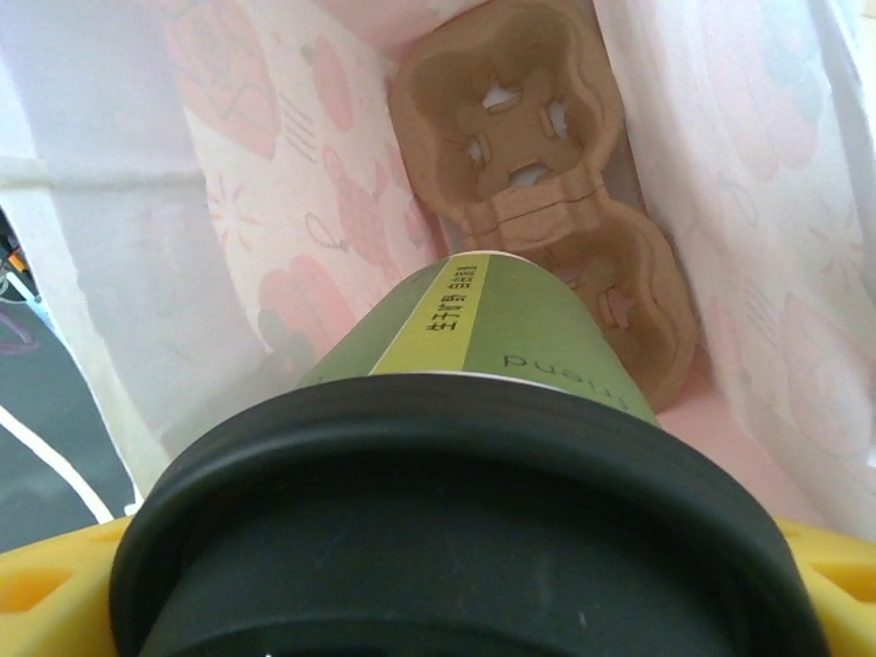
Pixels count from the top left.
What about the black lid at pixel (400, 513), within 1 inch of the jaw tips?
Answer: No
